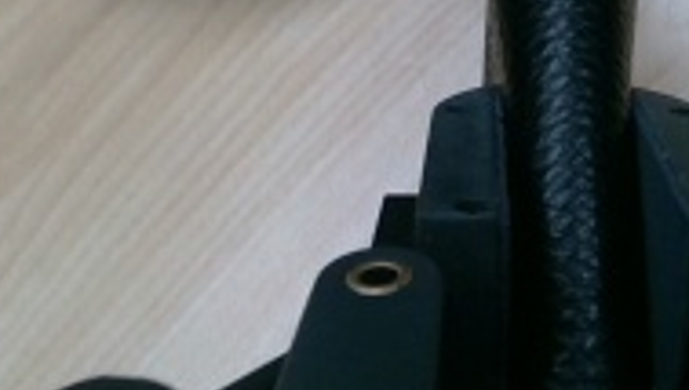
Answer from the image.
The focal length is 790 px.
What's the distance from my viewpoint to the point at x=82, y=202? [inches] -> 9.8 in
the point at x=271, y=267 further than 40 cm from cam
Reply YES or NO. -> NO
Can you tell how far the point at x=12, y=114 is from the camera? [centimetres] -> 27.3 cm
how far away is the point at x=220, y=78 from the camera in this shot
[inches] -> 9.7 in
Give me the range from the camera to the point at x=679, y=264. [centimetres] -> 7.5 cm
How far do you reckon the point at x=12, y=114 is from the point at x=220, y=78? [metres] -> 0.074 m
